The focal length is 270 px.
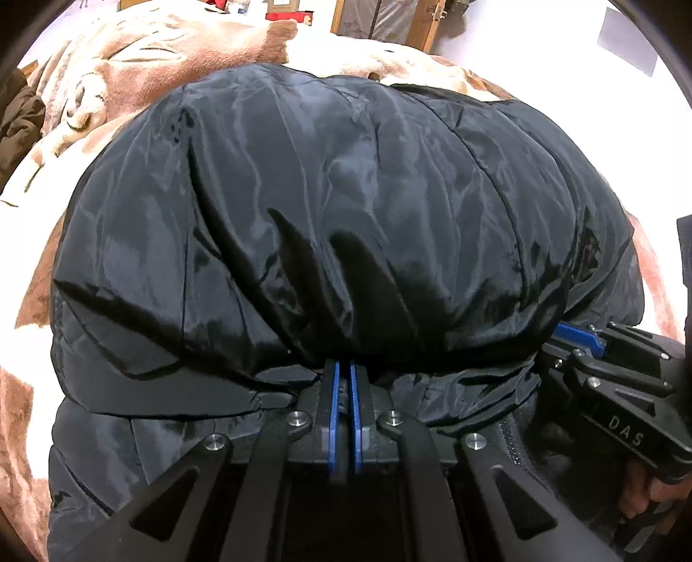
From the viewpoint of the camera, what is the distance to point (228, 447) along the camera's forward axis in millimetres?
61

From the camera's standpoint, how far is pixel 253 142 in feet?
0.281

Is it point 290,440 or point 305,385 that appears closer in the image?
point 290,440

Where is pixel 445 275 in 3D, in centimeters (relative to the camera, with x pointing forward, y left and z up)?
(8.7, -3.6, 0.8)

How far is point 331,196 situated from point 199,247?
52 millimetres

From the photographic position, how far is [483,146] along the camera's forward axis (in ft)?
0.327

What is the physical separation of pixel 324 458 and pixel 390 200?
0.279ft

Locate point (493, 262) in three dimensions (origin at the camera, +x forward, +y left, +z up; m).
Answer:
(0.089, -0.057, 0.013)

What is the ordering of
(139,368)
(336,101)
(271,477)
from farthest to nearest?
(336,101) → (139,368) → (271,477)

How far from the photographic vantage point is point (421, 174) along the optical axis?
9.1cm

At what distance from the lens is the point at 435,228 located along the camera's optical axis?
0.288 ft

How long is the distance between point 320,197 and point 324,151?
0.021m

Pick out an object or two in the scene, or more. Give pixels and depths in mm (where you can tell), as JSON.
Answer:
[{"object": "black puffer jacket", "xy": [346, 207], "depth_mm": 87}, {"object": "brown-and-cream plush blanket", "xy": [129, 78]}]

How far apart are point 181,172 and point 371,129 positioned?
82 mm

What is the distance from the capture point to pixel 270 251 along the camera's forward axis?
8.8cm

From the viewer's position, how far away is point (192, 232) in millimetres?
86

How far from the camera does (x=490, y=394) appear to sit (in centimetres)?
9.8
